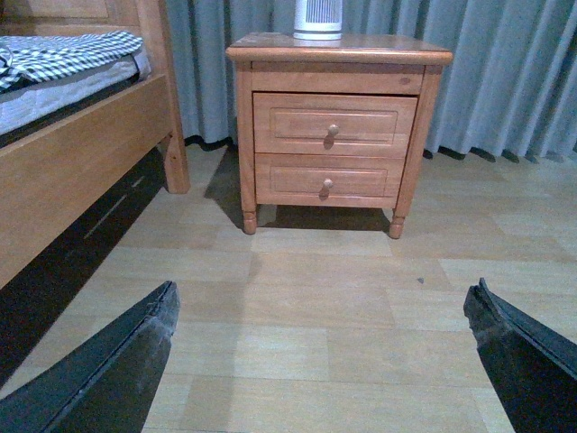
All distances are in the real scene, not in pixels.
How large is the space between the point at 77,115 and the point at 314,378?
2.036 feet

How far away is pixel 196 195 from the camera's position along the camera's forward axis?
122.7cm

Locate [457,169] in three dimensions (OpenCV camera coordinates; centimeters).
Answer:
(68.6, -21.3, 145.1)

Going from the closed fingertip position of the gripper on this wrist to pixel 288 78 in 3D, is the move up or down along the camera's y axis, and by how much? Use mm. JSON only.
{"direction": "up", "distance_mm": 332}

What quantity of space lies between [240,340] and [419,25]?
110.7 centimetres

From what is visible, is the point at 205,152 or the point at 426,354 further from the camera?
the point at 205,152

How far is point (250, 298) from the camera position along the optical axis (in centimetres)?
80.3

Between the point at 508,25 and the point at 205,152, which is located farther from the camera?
the point at 205,152

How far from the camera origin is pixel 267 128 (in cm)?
85.3

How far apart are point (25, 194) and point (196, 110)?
0.91 metres

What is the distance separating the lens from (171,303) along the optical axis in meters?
0.10

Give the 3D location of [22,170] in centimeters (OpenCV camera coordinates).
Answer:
(-37.3, -7.1, 50.1)

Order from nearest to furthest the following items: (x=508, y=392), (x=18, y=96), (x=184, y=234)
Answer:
(x=508, y=392) < (x=18, y=96) < (x=184, y=234)

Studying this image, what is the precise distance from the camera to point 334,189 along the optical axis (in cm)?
92.3

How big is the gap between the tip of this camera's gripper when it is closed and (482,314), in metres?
0.04

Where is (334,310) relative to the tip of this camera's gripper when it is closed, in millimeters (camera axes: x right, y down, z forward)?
(92, 170, 671)

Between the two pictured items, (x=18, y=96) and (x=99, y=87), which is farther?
(x=99, y=87)

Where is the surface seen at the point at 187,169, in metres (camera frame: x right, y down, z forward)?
(-0.340, -0.177, 1.209)

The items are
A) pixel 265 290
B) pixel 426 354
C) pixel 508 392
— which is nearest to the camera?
pixel 508 392

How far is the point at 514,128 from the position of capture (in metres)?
1.41

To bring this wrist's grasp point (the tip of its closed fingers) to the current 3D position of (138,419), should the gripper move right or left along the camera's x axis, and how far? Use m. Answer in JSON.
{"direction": "left", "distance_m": 0.043}

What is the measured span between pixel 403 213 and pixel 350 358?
1.430 feet

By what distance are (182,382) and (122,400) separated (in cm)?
60.9

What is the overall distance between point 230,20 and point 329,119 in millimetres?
587

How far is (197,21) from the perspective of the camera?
117.1 cm

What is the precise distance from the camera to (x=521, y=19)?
1184 mm

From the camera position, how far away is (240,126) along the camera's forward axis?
0.84 meters
